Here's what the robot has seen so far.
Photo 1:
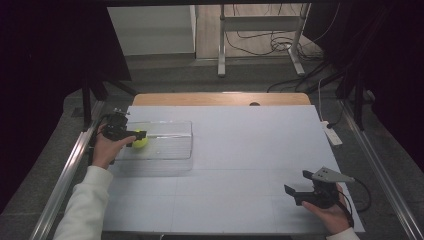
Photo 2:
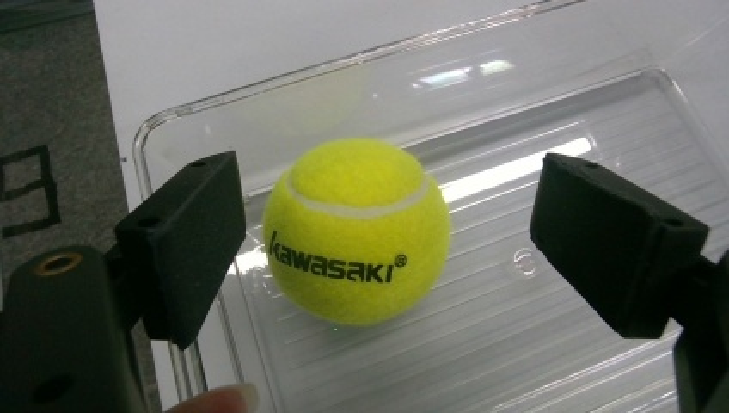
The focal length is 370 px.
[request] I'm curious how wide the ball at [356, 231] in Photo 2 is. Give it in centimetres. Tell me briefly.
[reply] About 6.3 cm across.
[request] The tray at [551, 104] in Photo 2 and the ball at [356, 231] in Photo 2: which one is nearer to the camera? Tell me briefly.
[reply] The ball sits closer.
